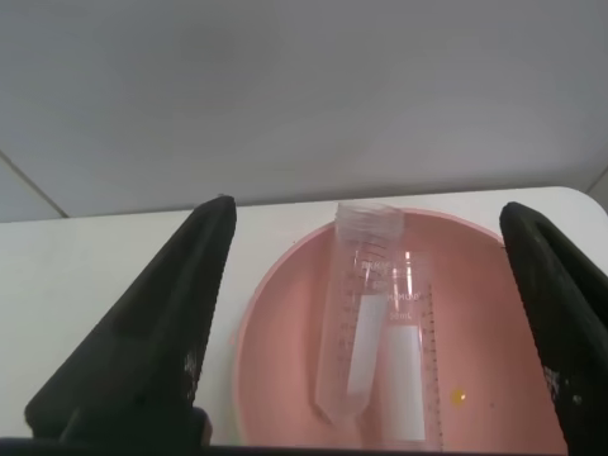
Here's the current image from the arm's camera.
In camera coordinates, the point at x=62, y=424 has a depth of 0.063 meters.
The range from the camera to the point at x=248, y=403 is 0.164 meters.
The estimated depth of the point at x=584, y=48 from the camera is 0.203 meters.
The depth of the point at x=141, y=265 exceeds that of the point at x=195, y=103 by 0.059 meters.
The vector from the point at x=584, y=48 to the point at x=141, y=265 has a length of 0.288 meters.
